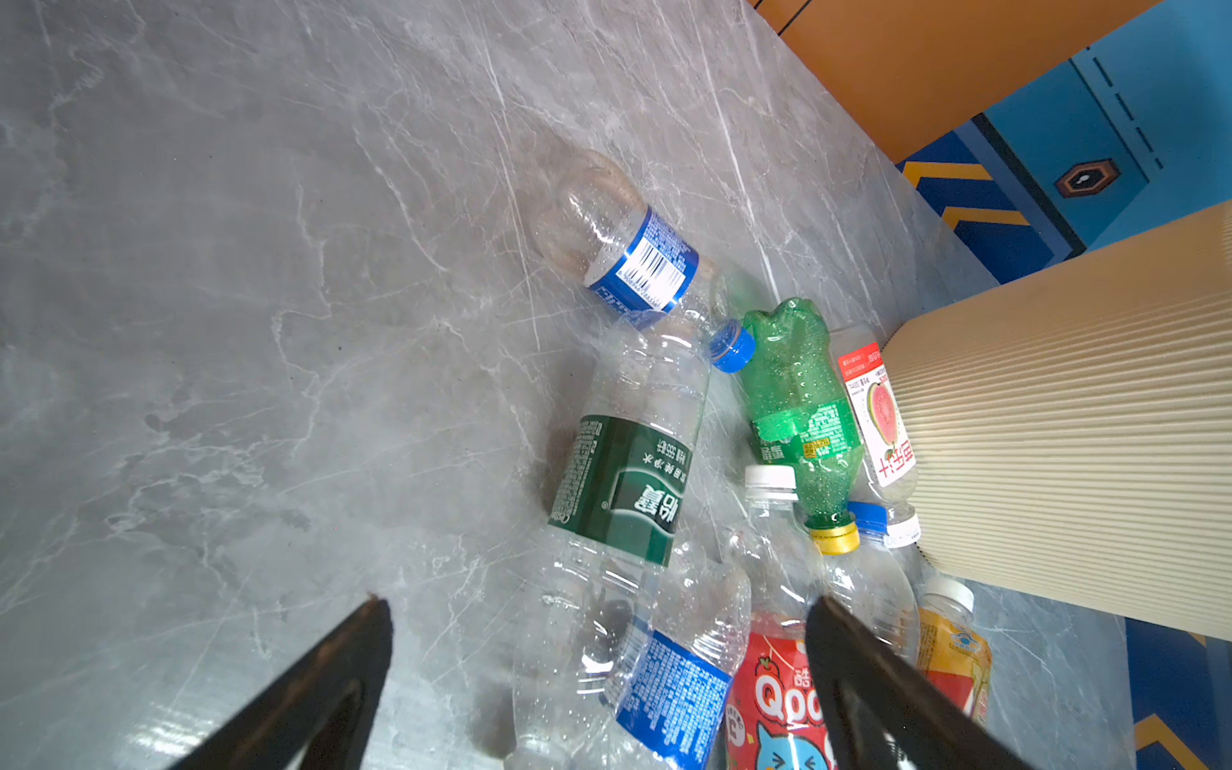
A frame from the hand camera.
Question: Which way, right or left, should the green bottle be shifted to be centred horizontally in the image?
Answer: left

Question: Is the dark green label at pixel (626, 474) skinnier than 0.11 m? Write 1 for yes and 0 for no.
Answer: 1

